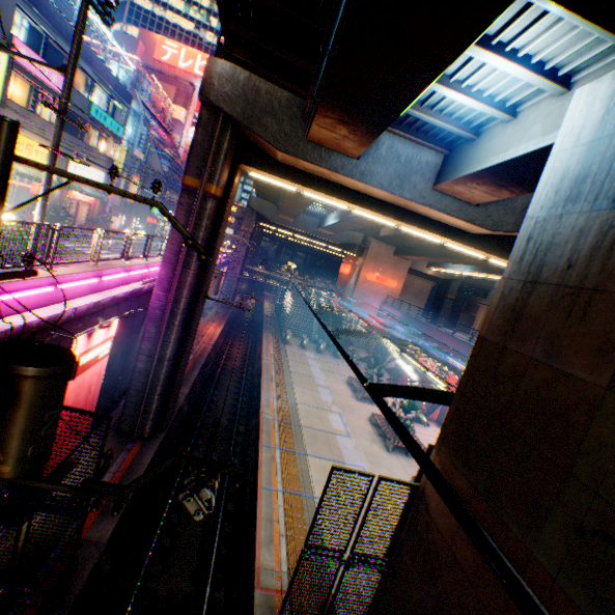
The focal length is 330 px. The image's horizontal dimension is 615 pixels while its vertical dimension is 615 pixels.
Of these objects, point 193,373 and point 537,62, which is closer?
point 537,62

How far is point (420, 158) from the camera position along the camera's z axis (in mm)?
13189

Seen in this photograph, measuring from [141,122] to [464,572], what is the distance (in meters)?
45.1

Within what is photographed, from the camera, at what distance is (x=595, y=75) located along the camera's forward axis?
7172 millimetres

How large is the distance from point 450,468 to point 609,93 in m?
8.65

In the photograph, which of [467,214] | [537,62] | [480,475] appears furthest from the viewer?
[467,214]

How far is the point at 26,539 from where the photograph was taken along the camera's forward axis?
768 cm

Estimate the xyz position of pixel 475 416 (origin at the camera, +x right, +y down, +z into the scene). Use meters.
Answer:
(3.85, 2.50, 7.64)

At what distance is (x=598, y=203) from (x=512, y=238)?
34.8 feet

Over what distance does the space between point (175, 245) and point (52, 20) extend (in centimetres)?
1822

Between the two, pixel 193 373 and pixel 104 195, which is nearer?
pixel 193 373

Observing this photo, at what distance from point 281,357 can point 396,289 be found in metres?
22.7

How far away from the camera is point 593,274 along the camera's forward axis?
5.91 m

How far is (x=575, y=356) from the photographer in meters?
5.82

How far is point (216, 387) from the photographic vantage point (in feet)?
79.1

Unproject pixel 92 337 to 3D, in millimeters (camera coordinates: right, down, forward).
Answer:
(-6305, 883, 9738)

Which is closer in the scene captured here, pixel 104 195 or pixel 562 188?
pixel 562 188

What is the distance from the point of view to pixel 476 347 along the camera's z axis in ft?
27.1

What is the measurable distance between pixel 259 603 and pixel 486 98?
616 inches

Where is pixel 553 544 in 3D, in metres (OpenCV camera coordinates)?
(3.89, 3.76, 5.29)

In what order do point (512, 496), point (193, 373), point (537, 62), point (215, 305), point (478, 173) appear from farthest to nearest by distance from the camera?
point (215, 305) > point (193, 373) > point (478, 173) > point (537, 62) > point (512, 496)

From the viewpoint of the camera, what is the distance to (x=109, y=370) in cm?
1397

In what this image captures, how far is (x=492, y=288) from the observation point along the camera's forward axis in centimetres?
5613
